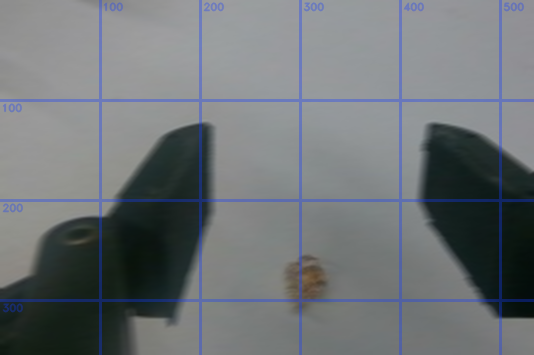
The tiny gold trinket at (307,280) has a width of 17 millimeters.
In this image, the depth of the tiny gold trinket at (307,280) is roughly 158 millimeters.
